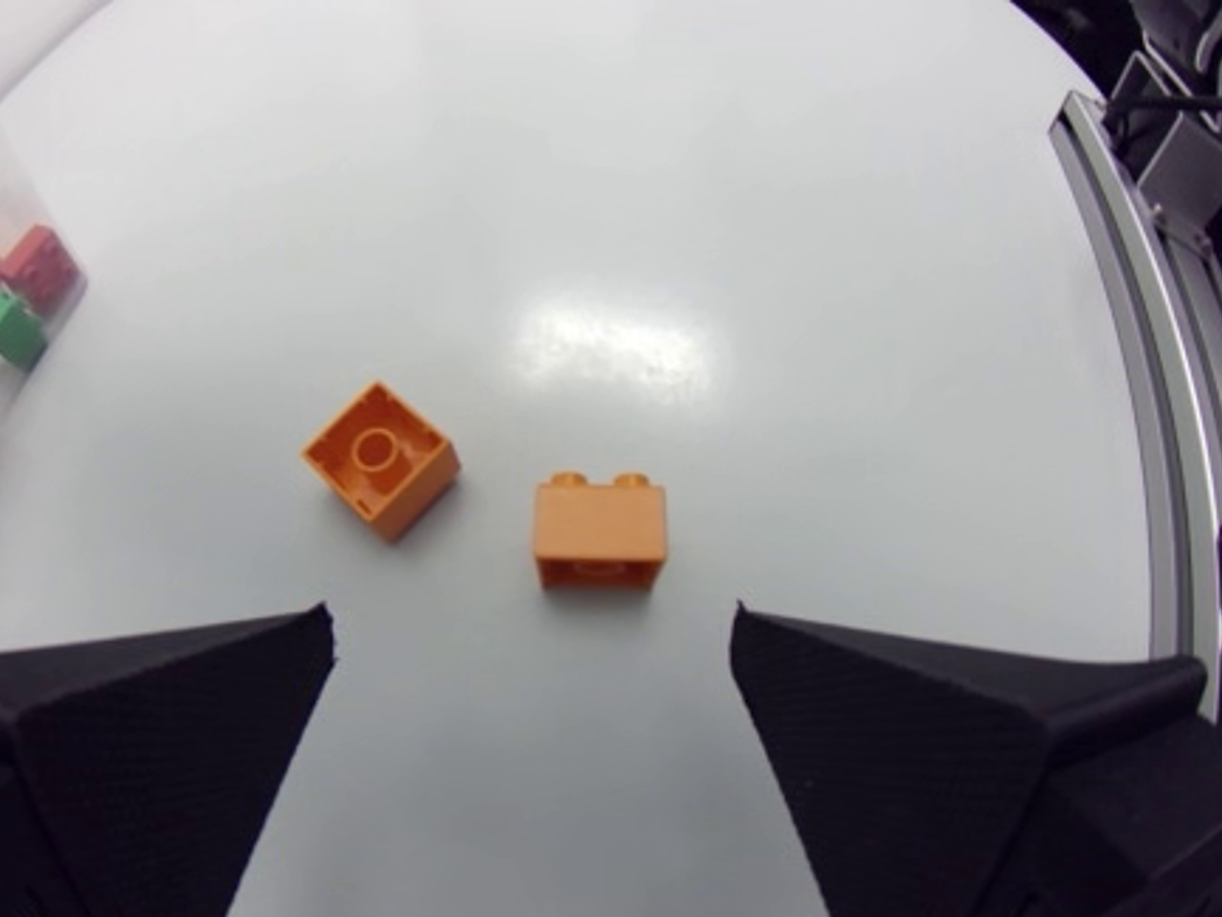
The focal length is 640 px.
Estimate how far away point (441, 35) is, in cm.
30.8
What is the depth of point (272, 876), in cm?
14.6
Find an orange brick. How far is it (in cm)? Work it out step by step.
Pixel: (596, 523)
Edge pixels: (534, 528), (663, 532)
Size in the image = sqrt((663 - 534)^2 + (532 - 528)^2) = 129 px
Real size ≈ 3.1 cm
Distance from the camera = focal length * real size / size in the image = 640 * 3.1 / 129 = 15.4 cm
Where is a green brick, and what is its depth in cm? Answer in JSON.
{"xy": [1, 320], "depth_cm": 20.3}
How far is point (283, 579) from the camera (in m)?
0.184
